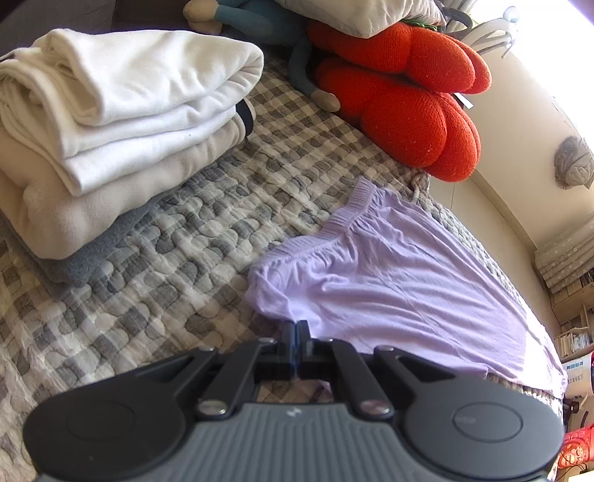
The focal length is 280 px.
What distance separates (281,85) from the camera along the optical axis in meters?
0.358

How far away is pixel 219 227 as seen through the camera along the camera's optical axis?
230 millimetres

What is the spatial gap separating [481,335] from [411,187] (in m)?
0.264

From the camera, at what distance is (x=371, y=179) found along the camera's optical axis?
34.9 centimetres

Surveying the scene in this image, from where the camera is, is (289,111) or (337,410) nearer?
(337,410)

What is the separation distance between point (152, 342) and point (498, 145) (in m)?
2.352

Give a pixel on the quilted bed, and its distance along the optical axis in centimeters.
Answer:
(166, 258), 19.8 centimeters

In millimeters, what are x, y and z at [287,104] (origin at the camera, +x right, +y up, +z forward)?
(-8, 225, 355)

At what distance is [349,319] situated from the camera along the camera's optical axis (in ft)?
0.688

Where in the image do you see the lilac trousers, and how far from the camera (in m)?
(390,289), 0.247 m

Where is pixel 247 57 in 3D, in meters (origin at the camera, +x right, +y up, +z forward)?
(-0.034, 0.150, 0.163)

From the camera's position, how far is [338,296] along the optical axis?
225mm

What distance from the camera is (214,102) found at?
0.544 feet

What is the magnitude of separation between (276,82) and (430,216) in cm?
29.9

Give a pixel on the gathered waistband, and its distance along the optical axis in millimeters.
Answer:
(333,230), 264 millimeters

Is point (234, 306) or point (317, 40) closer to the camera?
point (234, 306)

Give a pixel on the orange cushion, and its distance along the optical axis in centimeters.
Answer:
(400, 100), 34.8 centimeters

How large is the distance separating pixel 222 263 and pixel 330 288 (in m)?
0.089

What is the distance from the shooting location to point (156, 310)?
17.6 centimetres

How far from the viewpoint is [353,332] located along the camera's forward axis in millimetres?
200

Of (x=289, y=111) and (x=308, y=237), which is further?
(x=289, y=111)
